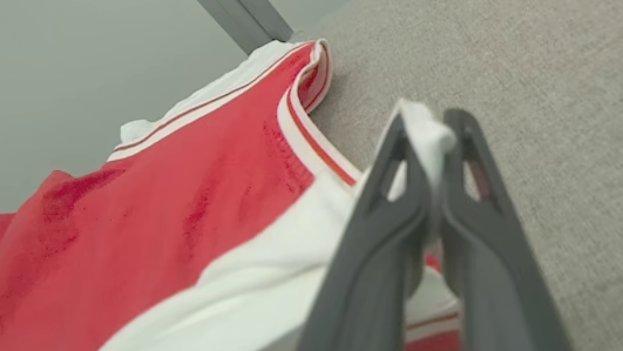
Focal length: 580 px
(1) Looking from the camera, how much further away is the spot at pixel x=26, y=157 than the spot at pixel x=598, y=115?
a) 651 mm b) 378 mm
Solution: a
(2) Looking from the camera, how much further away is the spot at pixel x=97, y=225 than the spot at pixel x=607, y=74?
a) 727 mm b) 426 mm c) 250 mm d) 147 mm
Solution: d
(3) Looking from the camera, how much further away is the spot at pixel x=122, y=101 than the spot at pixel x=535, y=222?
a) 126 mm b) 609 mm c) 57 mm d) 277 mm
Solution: b
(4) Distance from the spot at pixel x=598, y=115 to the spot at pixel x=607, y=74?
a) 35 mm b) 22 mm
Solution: b
